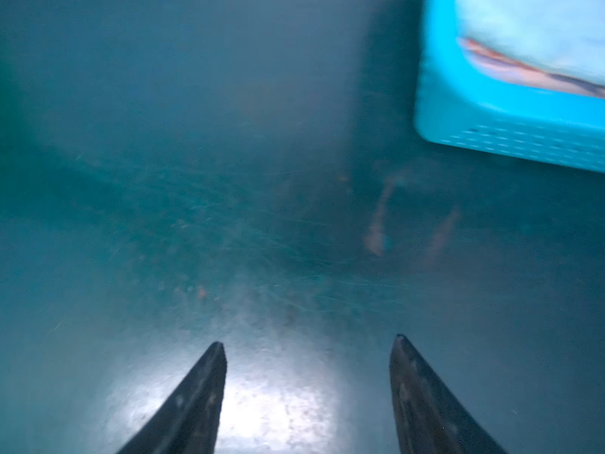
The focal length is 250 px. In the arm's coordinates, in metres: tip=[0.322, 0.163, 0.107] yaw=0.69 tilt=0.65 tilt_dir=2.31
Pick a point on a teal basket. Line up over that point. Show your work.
Teal basket: pixel (564, 118)
Where the gripper would land: (300, 311)
Gap right in the picture ≈ 0.105 m
Gap up in the picture ≈ 0.083 m
Picture right, in the arm's axes = (cos(yaw), sin(yaw)) = (cos(0.69), sin(0.69)) = (0.771, 0.637)
Picture up, in the arm's axes = (-sin(yaw), cos(yaw)) = (-0.637, 0.771)
Move = gap right * picture right + gap up * picture up = 0.105 * (0.771, 0.637) + 0.083 * (-0.637, 0.771) = (0.028, 0.131) m
Target = tip + move = (0.322, 0.163) + (0.028, 0.131) = (0.350, 0.294) m
Length of the move = sqrt(0.028^2 + 0.131^2) = 0.134 m
Lined up already (within 0.02 m)? 0.134 >= 0.02, so no
